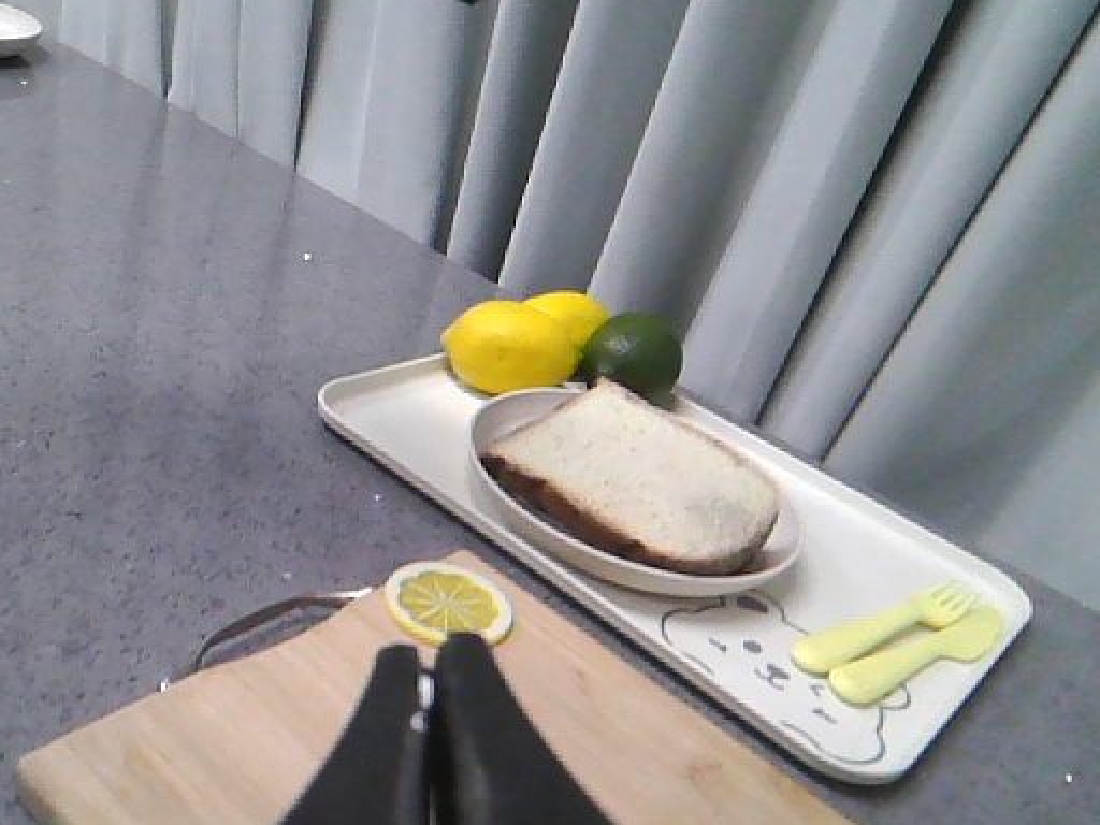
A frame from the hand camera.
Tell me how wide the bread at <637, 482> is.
138 mm
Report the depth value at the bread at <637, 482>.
560 mm
